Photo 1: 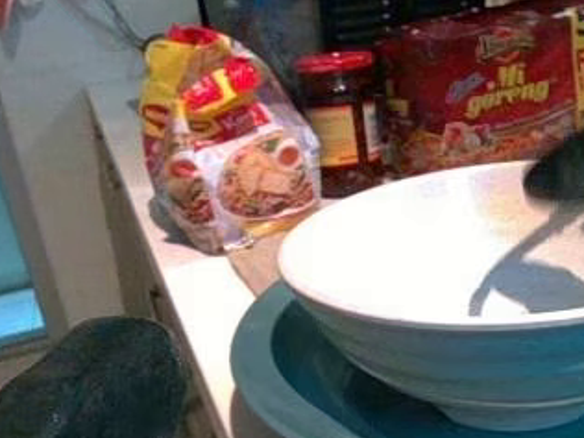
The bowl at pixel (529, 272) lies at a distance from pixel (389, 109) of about 301 millimetres.
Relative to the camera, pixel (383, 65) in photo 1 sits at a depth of 584 millimetres.
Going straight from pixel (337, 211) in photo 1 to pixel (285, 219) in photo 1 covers 213 millimetres.
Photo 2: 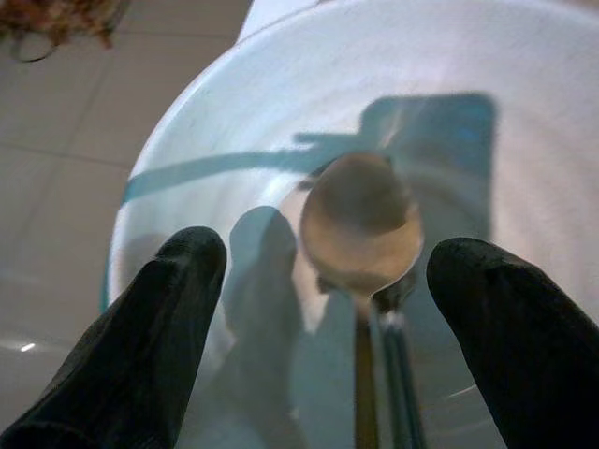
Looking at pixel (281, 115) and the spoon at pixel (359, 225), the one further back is pixel (281, 115).
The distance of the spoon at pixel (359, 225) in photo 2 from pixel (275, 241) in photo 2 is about 40 millimetres.
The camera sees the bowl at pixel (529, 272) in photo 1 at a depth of 308 millimetres.
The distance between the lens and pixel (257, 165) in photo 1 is 510 millimetres.
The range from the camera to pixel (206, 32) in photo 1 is 526 millimetres.
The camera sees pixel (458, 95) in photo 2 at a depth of 140 millimetres.
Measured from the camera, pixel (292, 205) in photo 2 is 157 millimetres away.
